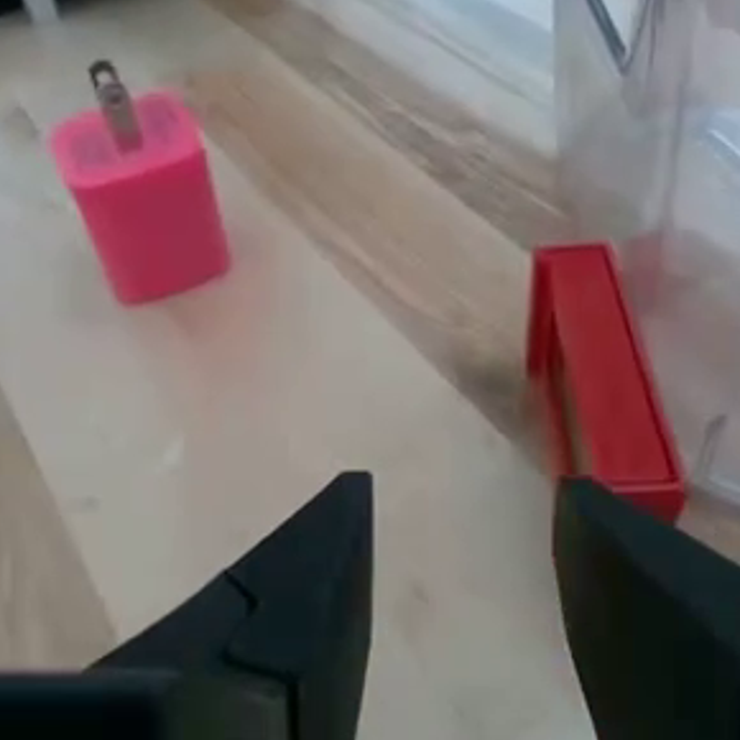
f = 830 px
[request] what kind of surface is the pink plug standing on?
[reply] It's on a light wood-grain surface with a plank pattern.
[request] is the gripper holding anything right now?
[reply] No, the jaws are open with nothing gripped between them.
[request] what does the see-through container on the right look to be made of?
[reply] Clear plastic or glass
[request] Confirm or deny: the pink plug-shaped block near (146, 190) is wider than 8 centimetres. (yes/no)
[reply] No
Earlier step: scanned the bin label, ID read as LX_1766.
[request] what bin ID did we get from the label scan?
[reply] The bin label scan read LX_1766.
[request] What length does the pink plug-shaped block near (146, 190) have (cm)? Number only.
[reply] 5.7
